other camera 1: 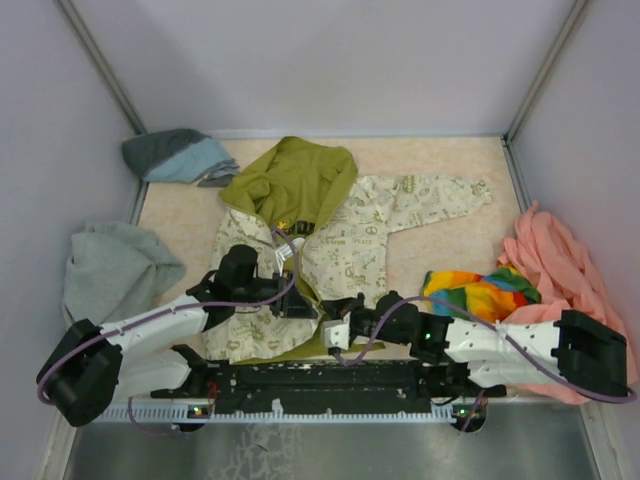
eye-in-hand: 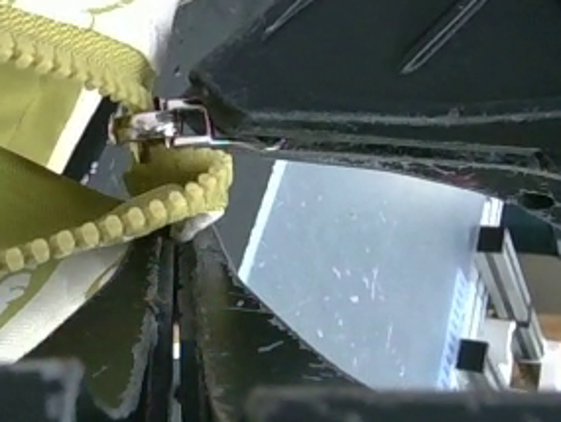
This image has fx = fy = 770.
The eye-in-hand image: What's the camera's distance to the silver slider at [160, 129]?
~130 millimetres
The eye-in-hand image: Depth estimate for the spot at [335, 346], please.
~500 millimetres
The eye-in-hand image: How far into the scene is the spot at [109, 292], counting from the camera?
~103 millimetres
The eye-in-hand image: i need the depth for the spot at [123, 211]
~126 millimetres
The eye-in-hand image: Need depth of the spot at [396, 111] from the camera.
~133 millimetres
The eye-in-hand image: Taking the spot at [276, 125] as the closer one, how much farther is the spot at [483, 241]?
~701 millimetres
